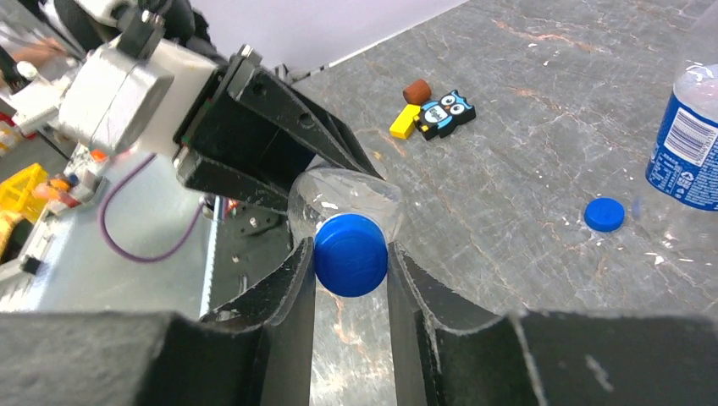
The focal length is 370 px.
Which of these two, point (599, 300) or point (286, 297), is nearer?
point (286, 297)

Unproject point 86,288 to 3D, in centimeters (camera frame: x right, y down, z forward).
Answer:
(-41.9, 13.0, 56.2)

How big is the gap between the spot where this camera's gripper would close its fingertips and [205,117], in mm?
112

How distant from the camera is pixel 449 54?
1.826ft

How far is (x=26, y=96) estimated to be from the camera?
1115 millimetres

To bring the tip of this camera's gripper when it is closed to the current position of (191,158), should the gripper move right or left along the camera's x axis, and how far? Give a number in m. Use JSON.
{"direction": "left", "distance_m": 0.089}

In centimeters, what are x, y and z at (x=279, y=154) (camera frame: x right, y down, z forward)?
(-5.2, -3.3, 24.5)

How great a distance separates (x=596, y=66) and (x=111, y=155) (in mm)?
502

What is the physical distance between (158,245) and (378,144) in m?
0.365

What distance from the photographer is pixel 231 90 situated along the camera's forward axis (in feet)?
0.625

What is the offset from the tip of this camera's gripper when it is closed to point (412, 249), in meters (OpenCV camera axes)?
(0.061, 0.031, 0.240)

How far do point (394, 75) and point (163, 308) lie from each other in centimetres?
47.3

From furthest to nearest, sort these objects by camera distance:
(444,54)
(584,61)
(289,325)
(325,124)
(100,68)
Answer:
(444,54), (584,61), (325,124), (100,68), (289,325)

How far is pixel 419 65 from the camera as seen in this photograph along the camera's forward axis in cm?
56.8

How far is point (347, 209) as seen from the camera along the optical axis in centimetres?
17.8

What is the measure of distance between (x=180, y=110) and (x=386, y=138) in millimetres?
336

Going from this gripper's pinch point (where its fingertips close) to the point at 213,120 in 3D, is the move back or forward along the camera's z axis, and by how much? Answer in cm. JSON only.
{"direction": "forward", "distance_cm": 5.0}

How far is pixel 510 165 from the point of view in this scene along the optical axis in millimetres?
402

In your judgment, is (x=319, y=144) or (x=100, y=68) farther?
(x=319, y=144)

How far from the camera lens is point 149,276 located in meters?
0.524

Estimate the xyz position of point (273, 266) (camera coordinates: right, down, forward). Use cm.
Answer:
(-10.3, 7.5, 44.6)

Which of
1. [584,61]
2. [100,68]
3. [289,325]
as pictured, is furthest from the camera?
[584,61]

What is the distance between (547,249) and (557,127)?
0.154 m

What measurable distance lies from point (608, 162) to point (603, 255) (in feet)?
0.339

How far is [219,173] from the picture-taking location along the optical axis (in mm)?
204

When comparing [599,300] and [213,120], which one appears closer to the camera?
[213,120]

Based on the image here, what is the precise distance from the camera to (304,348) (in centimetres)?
8.7
